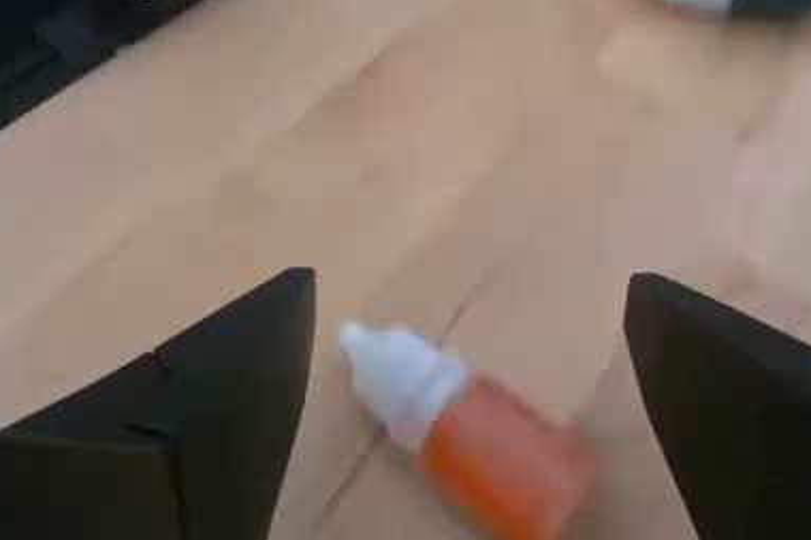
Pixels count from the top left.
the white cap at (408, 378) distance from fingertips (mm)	20
